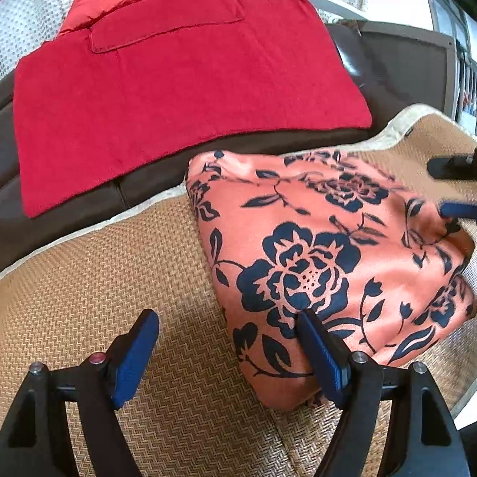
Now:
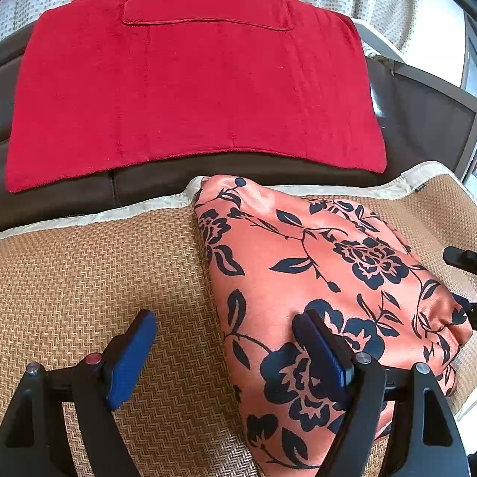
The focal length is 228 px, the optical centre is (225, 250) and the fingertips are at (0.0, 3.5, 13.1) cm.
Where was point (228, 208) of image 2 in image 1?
[209, 175]
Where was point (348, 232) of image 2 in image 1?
[324, 173]
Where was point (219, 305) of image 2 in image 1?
[206, 248]
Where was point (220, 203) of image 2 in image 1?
[204, 174]
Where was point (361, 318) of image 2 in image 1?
[331, 232]
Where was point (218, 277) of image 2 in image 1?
[203, 225]
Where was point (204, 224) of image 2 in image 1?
[192, 193]
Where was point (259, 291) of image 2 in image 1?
[231, 224]
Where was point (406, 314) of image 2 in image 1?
[393, 230]
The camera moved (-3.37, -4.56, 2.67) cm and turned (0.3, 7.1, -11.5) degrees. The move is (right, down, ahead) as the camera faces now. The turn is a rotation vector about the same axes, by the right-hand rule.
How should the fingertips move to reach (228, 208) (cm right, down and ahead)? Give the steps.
In image 1: (209, 175)
Lens distortion: small
With the camera's turn undone = (209, 175) rotated by (-0.3, -7.1, 11.5) degrees = (196, 171)
Parallax in y = 171 - 208 = -37 px
Pixels from centre = 171 - 250 = -79 px
Depth = (focal length * move down - pixels from centre * move ahead) / parallax = (228 * (-4.56) - (-79) * 2.67) / (-37) = (-1039.68 - (-210.93)) / (-37) = -828.75 / (-37) = 22.4 cm
Right of the camera = (x - centre x) * depth / focal length = (228 - 225) * 22.4 / 228 = 0.3 cm
Down from the camera = (y - centre y) * depth / focal length = (208 - 250) * 22.4 / 228 = -4.1 cm
Offset = (right, down, depth) - fingertips = (0.3, -4.1, 22.4) - (0.0, 3.5, 13.1) = (0.3, -7.6, 9.3) cm
Is that point where the fingertips would close? no
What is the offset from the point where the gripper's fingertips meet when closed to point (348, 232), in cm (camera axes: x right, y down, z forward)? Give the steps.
In image 1: (324, 173)
Lens distortion: large, but it mostly cancels out here
With the camera's turn undone = (324, 173) rotated by (-0.3, -7.1, 11.5) degrees = (304, 195)
Parallax in x = 304 - 348 = -44 px
Pixels from centre = 304 - 225 = 79 px
Depth = (focal length * move right - pixels from centre * move ahead) / parallax = (228 * (-3.37) - 79 * 2.67) / (-44) = (-768.36 - 210.93) / (-44) = -979.29 / (-44) = 22.3 cm
Right of the camera: about 13.6 cm
Down from the camera: about -1.9 cm
Offset = (right, down, depth) - fingertips = (13.6, -1.9, 22.3) - (0.0, 3.5, 13.1) = (13.6, -5.4, 9.2) cm
Is that point where the fingertips would close? no
